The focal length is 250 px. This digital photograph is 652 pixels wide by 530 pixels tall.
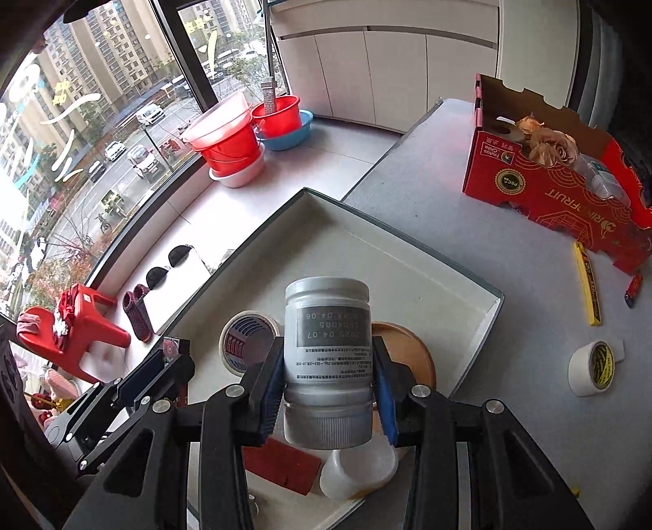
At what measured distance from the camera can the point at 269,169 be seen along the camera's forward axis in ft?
3.996

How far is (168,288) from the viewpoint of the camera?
718 mm

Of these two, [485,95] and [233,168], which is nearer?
[485,95]

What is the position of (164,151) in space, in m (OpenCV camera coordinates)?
(-0.893, -0.694, 1.018)

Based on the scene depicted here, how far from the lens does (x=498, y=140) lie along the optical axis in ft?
0.539

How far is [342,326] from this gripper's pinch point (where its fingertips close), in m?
0.039

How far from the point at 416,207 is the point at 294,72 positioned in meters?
1.439

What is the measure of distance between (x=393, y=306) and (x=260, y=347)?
0.115m

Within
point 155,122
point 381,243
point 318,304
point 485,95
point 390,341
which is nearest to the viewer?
point 318,304

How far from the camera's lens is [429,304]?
194 millimetres

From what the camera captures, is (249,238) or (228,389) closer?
(228,389)

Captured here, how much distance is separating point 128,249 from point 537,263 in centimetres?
153.5

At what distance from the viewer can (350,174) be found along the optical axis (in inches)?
42.56

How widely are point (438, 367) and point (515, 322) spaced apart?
3.31 inches

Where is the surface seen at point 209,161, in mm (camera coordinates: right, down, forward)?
(-590, -580, 1046)

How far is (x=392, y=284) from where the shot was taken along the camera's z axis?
20.8 cm

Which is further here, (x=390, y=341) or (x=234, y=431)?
(x=390, y=341)

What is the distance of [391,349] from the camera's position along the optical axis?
158mm

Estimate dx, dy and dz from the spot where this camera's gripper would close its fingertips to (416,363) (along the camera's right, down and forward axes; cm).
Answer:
(5.3, 1.6, 1.4)

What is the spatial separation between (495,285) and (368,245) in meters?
0.125

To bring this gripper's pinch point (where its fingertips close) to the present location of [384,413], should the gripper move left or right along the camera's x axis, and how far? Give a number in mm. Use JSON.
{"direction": "right", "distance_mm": 19}

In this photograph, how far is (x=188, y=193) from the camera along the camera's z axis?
3.925ft

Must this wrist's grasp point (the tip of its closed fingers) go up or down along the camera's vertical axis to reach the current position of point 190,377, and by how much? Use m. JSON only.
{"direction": "down", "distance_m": 0.031}

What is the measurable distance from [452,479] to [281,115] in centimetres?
141.0

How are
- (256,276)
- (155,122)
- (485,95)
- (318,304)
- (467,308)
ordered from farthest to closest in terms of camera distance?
(155,122), (485,95), (256,276), (467,308), (318,304)

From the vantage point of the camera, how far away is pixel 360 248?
0.229 metres

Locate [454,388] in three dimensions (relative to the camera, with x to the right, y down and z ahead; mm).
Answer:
(79, 69, 135)
